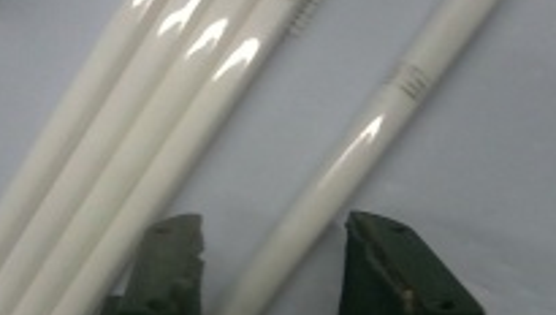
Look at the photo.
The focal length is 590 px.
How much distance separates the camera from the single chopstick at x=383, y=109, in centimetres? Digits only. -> 11.8
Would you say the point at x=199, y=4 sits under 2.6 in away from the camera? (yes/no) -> No.
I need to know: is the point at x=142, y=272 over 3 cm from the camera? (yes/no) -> Yes.
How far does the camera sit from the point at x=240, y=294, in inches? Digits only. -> 4.3
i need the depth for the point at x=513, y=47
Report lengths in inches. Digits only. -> 4.8
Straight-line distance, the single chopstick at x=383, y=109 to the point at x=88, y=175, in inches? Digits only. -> 2.3
